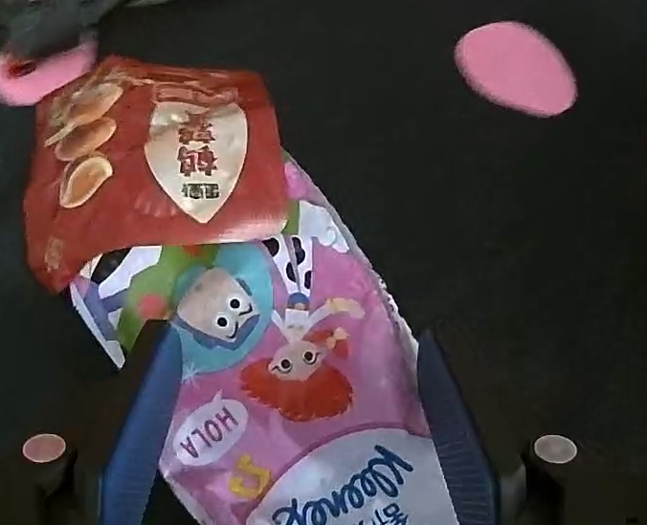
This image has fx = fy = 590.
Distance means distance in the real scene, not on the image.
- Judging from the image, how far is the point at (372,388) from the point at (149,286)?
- 5.1 cm
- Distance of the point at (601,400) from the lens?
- 13.1 cm
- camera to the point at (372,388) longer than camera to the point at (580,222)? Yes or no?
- no
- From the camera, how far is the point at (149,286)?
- 12.2 cm
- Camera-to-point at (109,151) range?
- 13.0 cm
